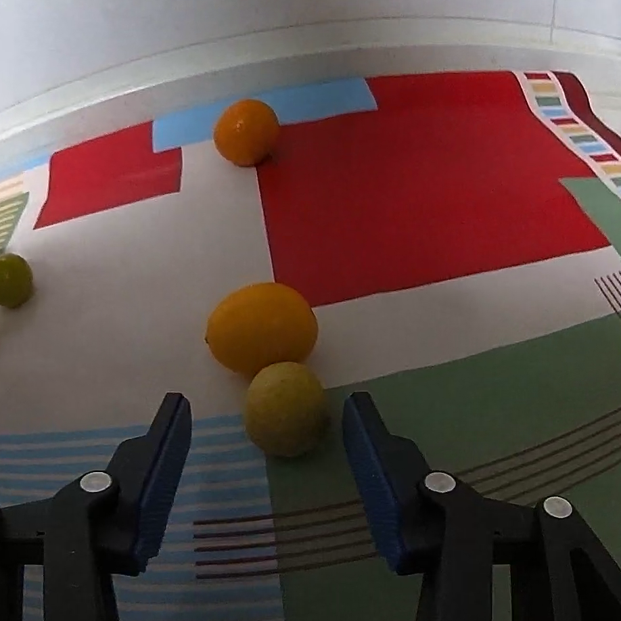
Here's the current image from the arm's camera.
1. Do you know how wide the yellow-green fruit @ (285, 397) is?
24 mm, roughly.
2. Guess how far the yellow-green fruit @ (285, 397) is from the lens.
It's about 118 mm away.
